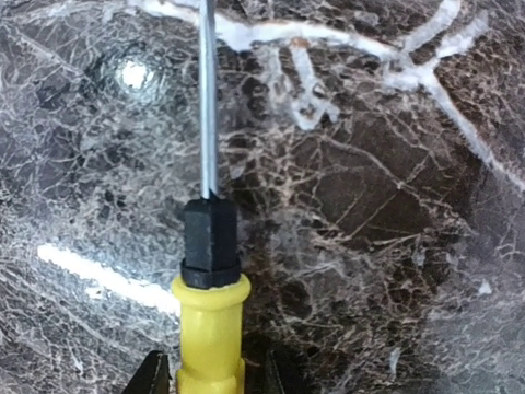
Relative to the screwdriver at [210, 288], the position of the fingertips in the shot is lower.
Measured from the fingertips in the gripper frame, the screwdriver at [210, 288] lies 0 cm to the left, 3 cm up and 0 cm back.
